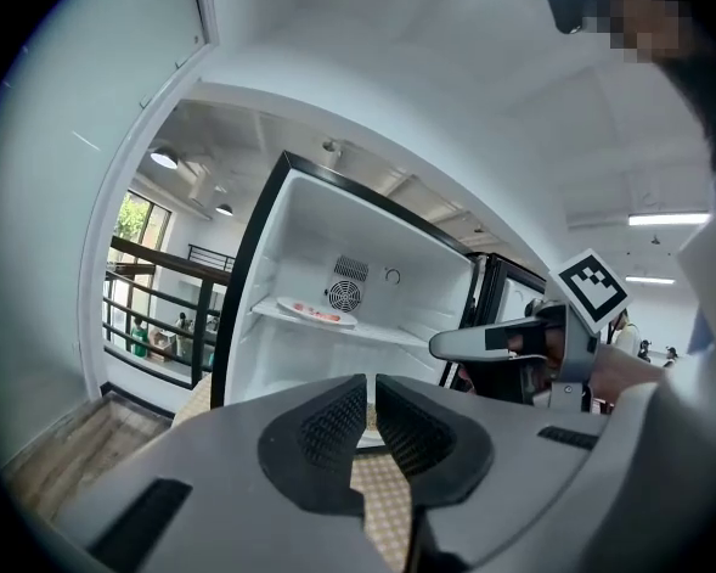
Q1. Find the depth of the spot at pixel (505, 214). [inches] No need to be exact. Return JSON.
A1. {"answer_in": 58}

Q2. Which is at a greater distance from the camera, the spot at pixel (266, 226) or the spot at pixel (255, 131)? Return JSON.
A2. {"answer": "spot at pixel (255, 131)"}

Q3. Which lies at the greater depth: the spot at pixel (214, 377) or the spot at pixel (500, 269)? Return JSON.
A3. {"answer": "spot at pixel (500, 269)"}

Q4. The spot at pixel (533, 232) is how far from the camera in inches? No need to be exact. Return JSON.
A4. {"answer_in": 66}

